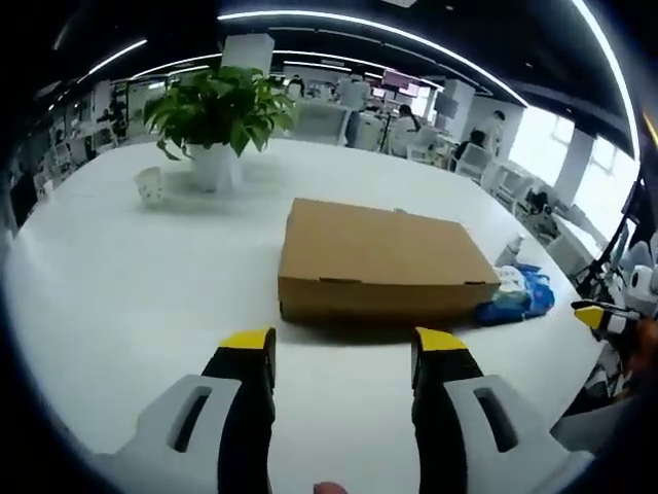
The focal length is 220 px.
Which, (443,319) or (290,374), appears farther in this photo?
(443,319)

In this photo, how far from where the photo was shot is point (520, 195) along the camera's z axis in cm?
273.4

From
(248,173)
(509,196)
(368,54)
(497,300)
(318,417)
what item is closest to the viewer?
(318,417)

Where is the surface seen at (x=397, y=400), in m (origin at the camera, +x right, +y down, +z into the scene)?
(0.066, 0.183, 0.189)

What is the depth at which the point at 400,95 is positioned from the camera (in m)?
2.967

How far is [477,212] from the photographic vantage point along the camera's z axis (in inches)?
26.88

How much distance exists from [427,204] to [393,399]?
55.8 centimetres

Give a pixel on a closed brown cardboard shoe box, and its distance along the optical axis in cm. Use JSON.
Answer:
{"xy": [375, 259], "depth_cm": 24.1}

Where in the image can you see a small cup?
(151, 186)

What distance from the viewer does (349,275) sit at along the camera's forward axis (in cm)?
21.6

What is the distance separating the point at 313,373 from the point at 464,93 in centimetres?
700.6

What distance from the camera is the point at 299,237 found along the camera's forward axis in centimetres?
25.1

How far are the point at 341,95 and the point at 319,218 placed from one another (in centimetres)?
273.6

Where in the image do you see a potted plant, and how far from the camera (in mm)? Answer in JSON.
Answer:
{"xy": [214, 113], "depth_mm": 327}

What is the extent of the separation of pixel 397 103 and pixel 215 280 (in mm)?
3596

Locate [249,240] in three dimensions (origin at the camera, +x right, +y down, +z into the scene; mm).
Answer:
(-155, 4, 358)

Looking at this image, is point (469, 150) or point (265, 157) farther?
point (469, 150)

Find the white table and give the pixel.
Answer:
(134, 278)

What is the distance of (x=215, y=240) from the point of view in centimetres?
34.0

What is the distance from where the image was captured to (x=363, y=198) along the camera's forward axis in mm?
564

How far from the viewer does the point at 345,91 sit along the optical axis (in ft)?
7.538
